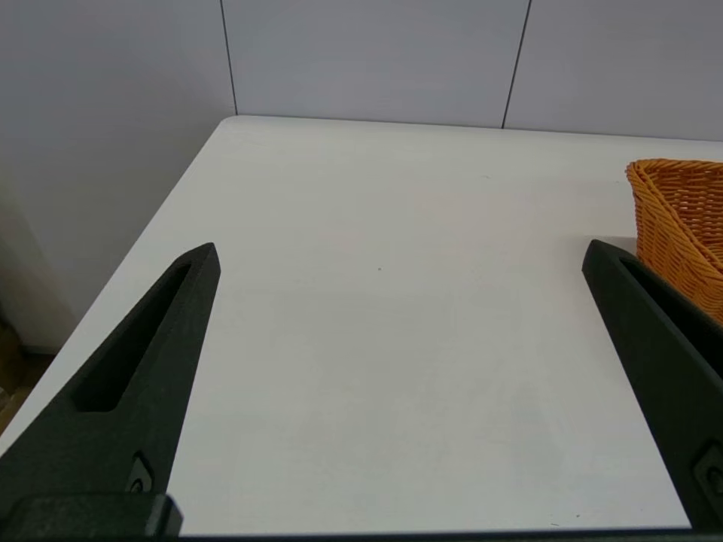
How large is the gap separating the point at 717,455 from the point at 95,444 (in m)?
0.10

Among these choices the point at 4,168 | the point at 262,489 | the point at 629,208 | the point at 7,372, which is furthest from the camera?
the point at 7,372

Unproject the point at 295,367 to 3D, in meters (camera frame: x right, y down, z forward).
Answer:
(-0.048, 0.071, 0.354)

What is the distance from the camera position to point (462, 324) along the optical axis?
39.5 centimetres

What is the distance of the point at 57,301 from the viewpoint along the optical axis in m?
1.00

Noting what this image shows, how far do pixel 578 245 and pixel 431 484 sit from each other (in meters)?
0.31

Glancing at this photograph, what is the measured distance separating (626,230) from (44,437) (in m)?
0.56

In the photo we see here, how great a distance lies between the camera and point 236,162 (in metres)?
0.58

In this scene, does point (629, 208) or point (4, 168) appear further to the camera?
point (4, 168)

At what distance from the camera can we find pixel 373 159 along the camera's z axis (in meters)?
0.60

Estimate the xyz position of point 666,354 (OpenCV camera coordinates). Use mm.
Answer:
(58, 16, 91)

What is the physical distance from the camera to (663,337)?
0.303ft

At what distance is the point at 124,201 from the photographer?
810 millimetres

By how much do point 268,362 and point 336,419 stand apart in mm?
69

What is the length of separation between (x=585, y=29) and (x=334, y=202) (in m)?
0.39

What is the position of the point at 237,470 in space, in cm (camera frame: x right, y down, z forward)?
(-7.5, 12.1, 29.3)

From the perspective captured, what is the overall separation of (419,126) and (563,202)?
234 millimetres

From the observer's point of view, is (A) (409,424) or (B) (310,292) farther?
(B) (310,292)

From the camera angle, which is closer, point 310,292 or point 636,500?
point 636,500

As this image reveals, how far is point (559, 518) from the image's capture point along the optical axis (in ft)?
0.91

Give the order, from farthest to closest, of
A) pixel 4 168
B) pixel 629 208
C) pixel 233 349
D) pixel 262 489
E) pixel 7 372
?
pixel 7 372
pixel 4 168
pixel 629 208
pixel 233 349
pixel 262 489

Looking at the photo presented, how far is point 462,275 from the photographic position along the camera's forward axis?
1.445 feet

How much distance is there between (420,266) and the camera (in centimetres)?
44.9
